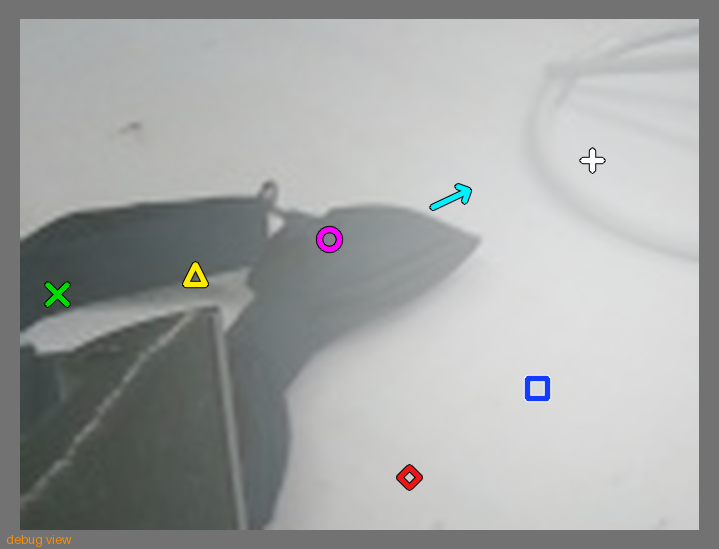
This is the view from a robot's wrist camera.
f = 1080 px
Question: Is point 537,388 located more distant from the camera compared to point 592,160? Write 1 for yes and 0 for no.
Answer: 0

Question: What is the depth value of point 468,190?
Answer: 30.7 cm

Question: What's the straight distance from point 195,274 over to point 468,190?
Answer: 8.0 cm

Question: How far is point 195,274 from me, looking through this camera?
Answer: 27.9 cm

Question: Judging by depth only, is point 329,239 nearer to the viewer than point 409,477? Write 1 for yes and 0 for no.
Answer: 0

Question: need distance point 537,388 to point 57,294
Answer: 12.5 cm

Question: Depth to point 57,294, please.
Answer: 28.7 cm

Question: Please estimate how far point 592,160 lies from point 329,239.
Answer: 8.7 cm

